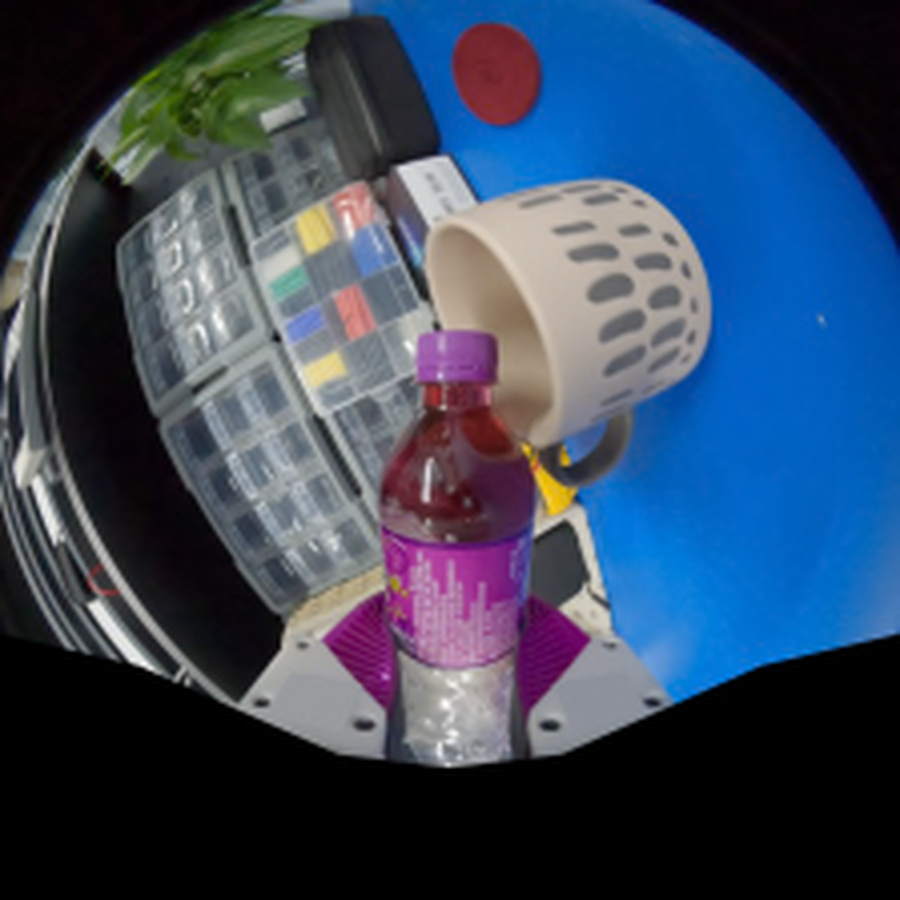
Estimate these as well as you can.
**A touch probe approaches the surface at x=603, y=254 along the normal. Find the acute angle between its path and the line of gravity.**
86 degrees

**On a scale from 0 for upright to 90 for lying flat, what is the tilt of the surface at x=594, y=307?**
5 degrees

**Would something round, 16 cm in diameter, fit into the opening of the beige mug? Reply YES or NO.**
NO

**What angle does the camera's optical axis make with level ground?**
8 degrees

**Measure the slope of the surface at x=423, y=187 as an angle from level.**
90 degrees

